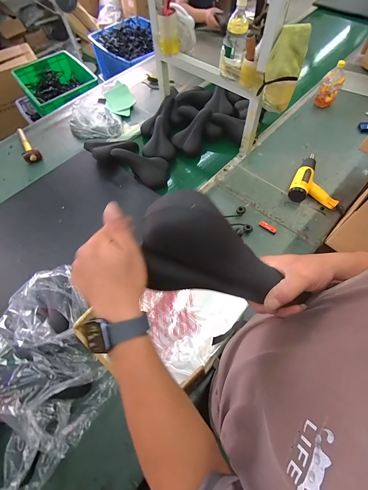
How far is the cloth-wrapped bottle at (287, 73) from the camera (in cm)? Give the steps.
Opposite edges: (298, 23), (270, 111)
True size across the line of sight ≈ 31.0 cm
Size in pixels = √((298 - 270)² + (111 - 23)²) = 92 px
Focal length ≈ 240 px
Depth = focal length · true size / size in pixels = 240 · 31.0 / 92 = 80.9 cm
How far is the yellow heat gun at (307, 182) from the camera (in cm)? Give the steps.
Opposite edges: (305, 158), (333, 210)
True size across the line of sight ≈ 25.1 cm
Size in pixels = √((333 - 305)² + (210 - 158)²) = 59 px
Depth = focal length · true size / size in pixels = 240 · 25.1 / 59 = 102.1 cm
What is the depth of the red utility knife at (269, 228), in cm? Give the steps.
Opposite edges: (259, 222), (276, 232)
True size across the line of sight ≈ 7.9 cm
Size in pixels = √((276 - 259)² + (232 - 222)²) = 20 px
Depth = focal length · true size / size in pixels = 240 · 7.9 / 20 = 94.8 cm
